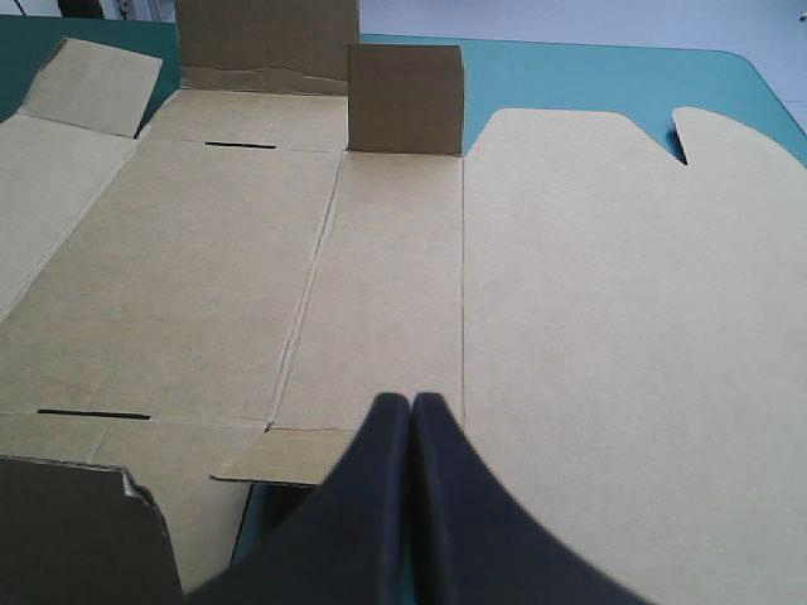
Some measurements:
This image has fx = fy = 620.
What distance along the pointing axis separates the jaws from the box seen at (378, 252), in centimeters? 30.2 centimeters
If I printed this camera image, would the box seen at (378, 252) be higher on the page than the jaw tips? yes
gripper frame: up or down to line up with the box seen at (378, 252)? down
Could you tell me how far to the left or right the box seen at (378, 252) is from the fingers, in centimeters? left by 1.8 centimeters
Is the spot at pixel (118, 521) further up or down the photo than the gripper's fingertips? down
